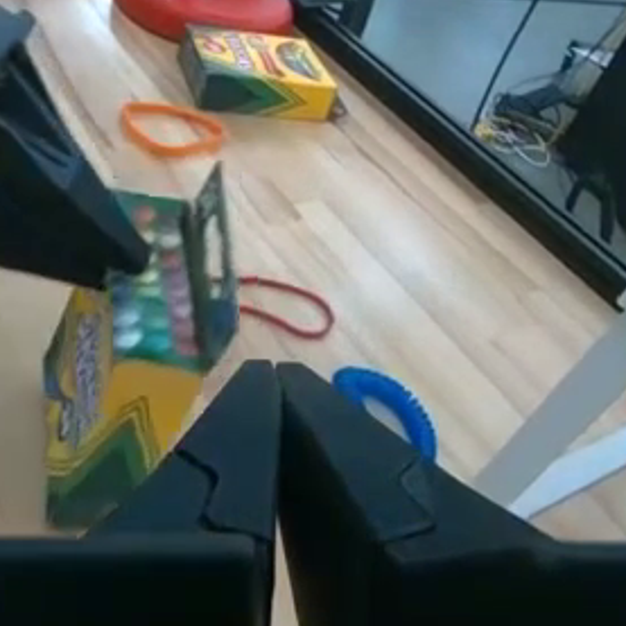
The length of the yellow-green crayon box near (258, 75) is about 10.6 cm.
